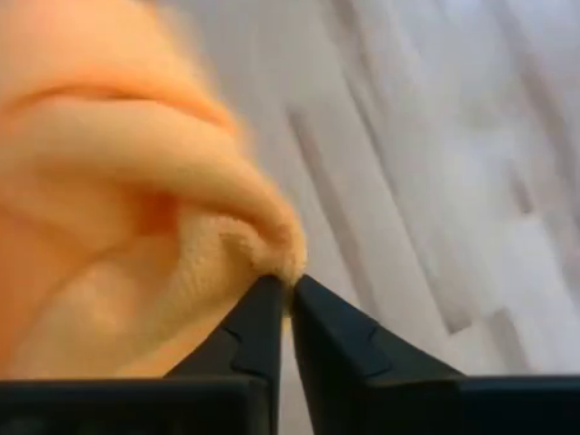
Q: please estimate depth for pixel <387, 148>
A: 250 mm.
Q: Estimate the real-world distance between pixel <513, 221> and pixel <75, 111>.
A: 252 mm.
Q: How far back from the lens is pixel <513, 221>?
A: 268 mm.
Q: dist pixel <253, 160> to pixel <476, 341>?
A: 168 mm.
